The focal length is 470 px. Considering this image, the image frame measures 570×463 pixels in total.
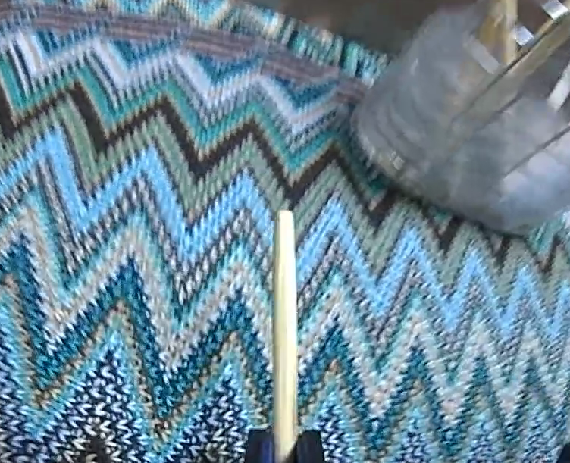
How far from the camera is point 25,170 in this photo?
0.569 feet

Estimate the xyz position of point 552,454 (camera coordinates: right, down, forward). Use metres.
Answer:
(0.145, 0.112, 0.197)

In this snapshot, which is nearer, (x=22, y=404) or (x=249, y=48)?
(x=22, y=404)

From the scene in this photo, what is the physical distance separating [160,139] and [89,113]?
3.7cm

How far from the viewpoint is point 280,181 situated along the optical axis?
0.22 m

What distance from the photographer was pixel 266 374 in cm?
16.7

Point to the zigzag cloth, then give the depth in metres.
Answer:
(26,263), 0.154 metres

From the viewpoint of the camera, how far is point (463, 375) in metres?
0.20

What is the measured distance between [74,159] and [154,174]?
36mm

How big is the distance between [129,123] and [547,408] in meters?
0.26

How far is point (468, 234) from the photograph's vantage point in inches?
9.88

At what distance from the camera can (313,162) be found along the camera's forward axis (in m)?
0.23

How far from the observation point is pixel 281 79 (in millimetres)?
259

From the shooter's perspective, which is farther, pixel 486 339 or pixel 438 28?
pixel 486 339

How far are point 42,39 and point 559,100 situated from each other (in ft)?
0.92

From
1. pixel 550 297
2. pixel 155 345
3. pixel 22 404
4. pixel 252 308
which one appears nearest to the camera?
pixel 22 404

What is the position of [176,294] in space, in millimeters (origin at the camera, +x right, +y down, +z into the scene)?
(-41, 23, 170)

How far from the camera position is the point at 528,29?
20.1cm
